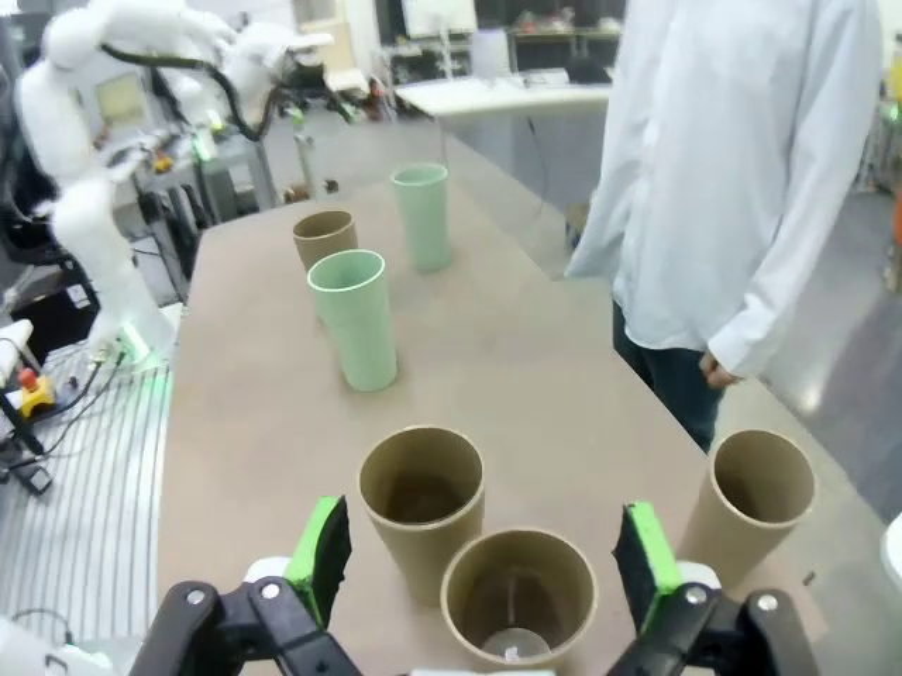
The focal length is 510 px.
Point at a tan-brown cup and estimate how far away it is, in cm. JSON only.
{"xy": [758, 486], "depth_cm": 34.0}
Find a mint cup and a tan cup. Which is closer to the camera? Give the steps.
Mint cup: pixel (368, 337), depth ~ 57.1 cm
Tan cup: pixel (420, 478), depth ~ 39.3 cm
Depths: 39.3 < 57.1
Answer: tan cup
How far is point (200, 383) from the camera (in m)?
0.67
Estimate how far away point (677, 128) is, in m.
0.60
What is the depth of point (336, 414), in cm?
60.5
